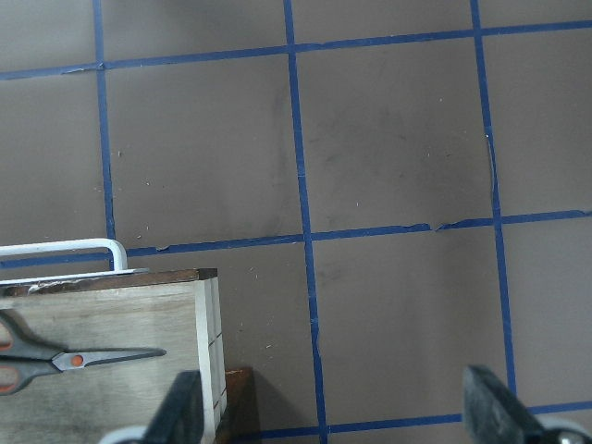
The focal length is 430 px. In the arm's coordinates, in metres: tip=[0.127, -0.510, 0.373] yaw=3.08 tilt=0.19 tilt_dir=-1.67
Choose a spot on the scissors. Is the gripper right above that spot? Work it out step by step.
Scissors: pixel (28, 360)
Spot straight below the gripper: (309, 296)
Error right in the picture ~ -0.267 m
Error up in the picture ~ -0.044 m
Picture right, in the arm's axes = (cos(yaw), sin(yaw)) = (cos(3.08), sin(3.08)) = (-0.998, 0.062)
Picture up, in the arm's axes = (-sin(yaw), cos(yaw)) = (-0.062, -0.998)
Move = error right * picture right + error up * picture up = -0.267 * (-0.998, 0.062) + (-0.044) * (-0.062, -0.998) = (0.269, 0.027) m
New position = tip + move = (0.127, -0.510) + (0.269, 0.027) = (0.396, -0.483) m
Distance to move = sqrt(0.269**2 + 0.027**2) = 0.270 m
Lined up (within 0.02 m)? 0.270 >= 0.02, so no
